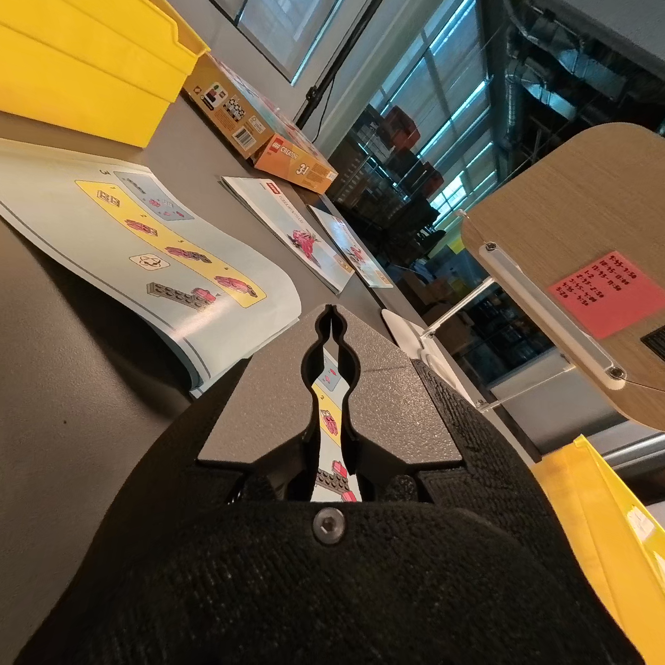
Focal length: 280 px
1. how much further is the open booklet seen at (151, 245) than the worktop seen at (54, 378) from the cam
2.7 inches
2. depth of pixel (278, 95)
114.8 inches
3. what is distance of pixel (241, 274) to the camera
7.9 inches
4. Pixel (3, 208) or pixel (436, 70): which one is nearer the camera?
pixel (3, 208)
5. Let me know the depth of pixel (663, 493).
73.2 inches
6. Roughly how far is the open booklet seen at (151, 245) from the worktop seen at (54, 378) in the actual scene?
4.0 inches
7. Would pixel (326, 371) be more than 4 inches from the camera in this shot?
yes
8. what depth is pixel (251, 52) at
98.7 inches
